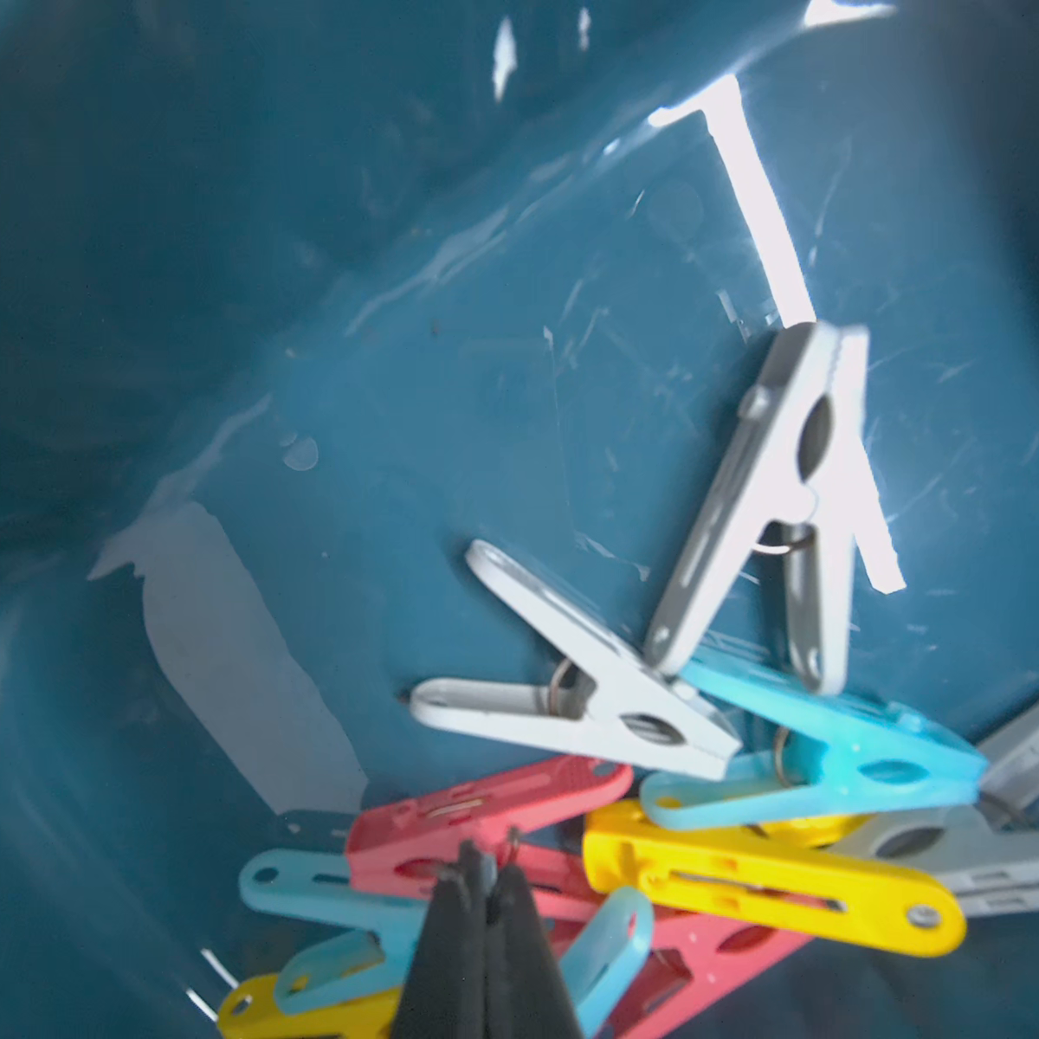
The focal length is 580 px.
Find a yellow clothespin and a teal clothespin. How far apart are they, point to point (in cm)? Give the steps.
Yellow clothespin: at (730, 871), depth ≈ 10.1 cm
Teal clothespin: at (297, 885), depth ≈ 11.5 cm
Offset in the image plane ≈ 7.9 cm
Depth offset = 11.5 - 10.1 = 1.4 cm
Distance = √(offset in the image plane² + depth offset²) = √(7.9² + 1.4²) = 8.0 cm
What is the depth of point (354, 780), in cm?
11.6
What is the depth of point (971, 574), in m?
0.102
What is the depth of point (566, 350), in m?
0.095
